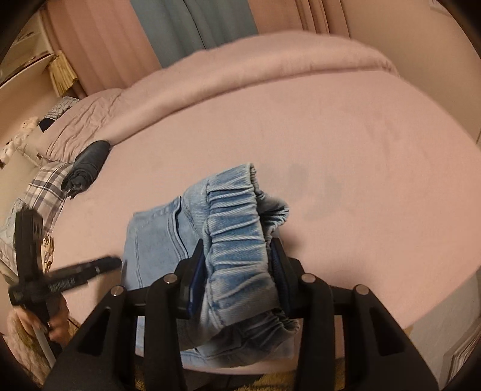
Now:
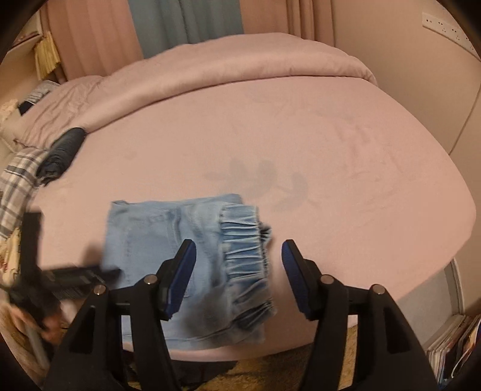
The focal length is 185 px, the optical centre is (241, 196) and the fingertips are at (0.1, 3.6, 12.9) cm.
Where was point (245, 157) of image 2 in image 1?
[274, 161]
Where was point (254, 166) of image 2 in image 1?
[285, 171]
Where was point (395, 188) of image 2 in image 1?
[430, 189]
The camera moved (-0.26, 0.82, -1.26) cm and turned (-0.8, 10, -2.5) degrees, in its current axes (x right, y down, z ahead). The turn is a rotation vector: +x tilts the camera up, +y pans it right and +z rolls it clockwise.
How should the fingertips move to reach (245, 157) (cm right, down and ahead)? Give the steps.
Same point in image 1: (274, 161)
Lens distortion: small
Corrected for the turn = (274, 161) rotated by (0.8, -10, 2.5) degrees = (243, 160)
Shift in y = 160 - 157 = 3 px, too small to triangulate
Depth by eye ~ 29.1 cm
Right of the camera ~ 0.7 cm
Down from the camera ~ -6.4 cm
Offset = (right, down, depth) - fingertips = (0.7, -6.4, 29.1) - (0.1, 3.6, 12.9) = (0.6, -10.0, 16.2) cm
If I closed now, would that point be between the fingertips? no
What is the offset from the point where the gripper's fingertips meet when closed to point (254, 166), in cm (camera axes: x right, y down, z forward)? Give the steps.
Same point in image 1: (285, 171)
Lens distortion: small
Corrected for the turn = (285, 171) rotated by (0.8, -10, 2.5) degrees = (253, 170)
Shift in y = 170 - 166 = 4 px, too small to triangulate
Depth by eye ~ 27.6 cm
Right of the camera ~ 2.1 cm
Down from the camera ~ -4.5 cm
Offset = (right, down, depth) - fingertips = (2.1, -4.5, 27.6) - (0.1, 3.6, 12.9) = (2.0, -8.1, 14.7) cm
If I closed now, would that point be between the fingertips? no
